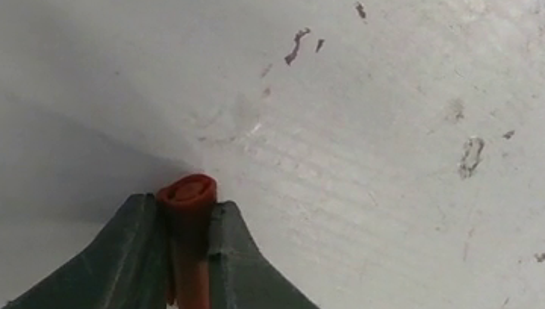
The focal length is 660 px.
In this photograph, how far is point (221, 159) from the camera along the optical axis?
5.96 inches

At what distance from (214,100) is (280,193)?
0.104 feet

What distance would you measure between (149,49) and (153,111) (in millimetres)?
14

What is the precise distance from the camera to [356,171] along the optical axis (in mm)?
167

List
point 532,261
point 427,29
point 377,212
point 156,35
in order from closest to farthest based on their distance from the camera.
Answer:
point 156,35 < point 427,29 < point 377,212 < point 532,261

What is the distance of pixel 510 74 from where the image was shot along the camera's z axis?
0.170 meters

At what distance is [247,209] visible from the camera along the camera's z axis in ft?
0.528

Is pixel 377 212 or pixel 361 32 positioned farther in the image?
pixel 377 212

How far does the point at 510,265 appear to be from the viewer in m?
0.205

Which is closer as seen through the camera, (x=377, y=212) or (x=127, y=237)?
(x=127, y=237)

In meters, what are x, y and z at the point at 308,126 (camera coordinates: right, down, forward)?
(0.008, -0.007, 0.155)

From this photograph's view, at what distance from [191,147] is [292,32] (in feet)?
0.111

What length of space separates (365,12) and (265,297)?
8.0 centimetres

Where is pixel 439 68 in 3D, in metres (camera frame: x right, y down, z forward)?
(0.040, -0.021, 0.161)

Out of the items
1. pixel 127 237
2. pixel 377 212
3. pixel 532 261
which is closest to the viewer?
pixel 127 237

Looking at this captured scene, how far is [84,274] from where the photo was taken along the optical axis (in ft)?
0.306

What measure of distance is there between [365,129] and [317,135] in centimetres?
1.3

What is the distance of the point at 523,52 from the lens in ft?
0.549

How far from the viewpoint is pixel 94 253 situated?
10.3cm

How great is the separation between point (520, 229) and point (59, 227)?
131mm

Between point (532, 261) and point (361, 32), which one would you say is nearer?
point (361, 32)

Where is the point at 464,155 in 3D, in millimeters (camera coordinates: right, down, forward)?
(50, 0, 177)

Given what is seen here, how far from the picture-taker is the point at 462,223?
0.621 ft
